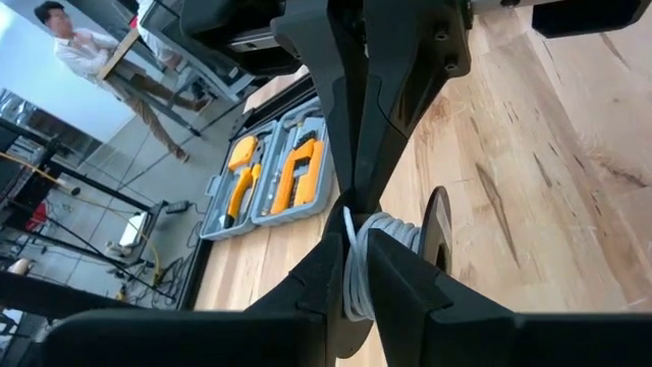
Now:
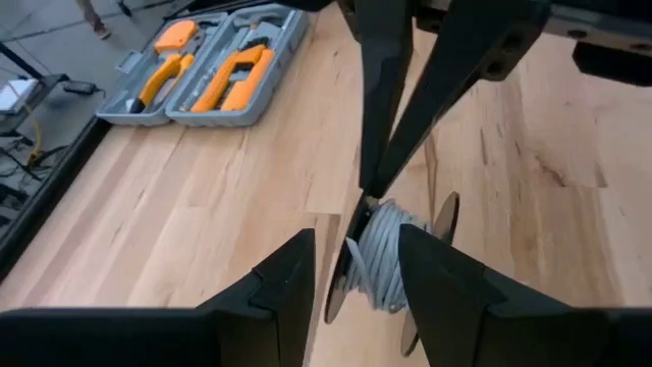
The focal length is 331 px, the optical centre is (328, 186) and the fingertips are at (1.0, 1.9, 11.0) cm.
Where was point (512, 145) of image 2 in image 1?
[572, 159]
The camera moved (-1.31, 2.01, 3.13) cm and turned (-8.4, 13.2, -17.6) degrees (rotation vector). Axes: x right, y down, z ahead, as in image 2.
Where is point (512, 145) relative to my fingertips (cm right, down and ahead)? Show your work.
In image 1: (572, 159)
Lens distortion: small
With the camera's turn undone = (572, 159) rotated by (8.4, -13.2, 17.6) degrees = (476, 172)
Disparity in x = 476 − 512 = -36 px
Pixels from centre = 476 − 328 = 148 px
Depth = (focal length × move right − pixels from centre × move ahead) ÷ disparity = (331 × (-1.31) − 148 × 3.13) ÷ (-36) = (-433.61 − 463.24) ÷ (-36) = -896.85 ÷ (-36) = 24.9 cm
Right of the camera ≈ 14.0 cm
Down from the camera ≈ -3.1 cm
Offset = (right, down, depth) − fingertips = (14.0, -3.1, 24.9) − (1.0, 1.9, 11.0) = (13.0, -5.0, 13.9) cm
Between the fingers? no
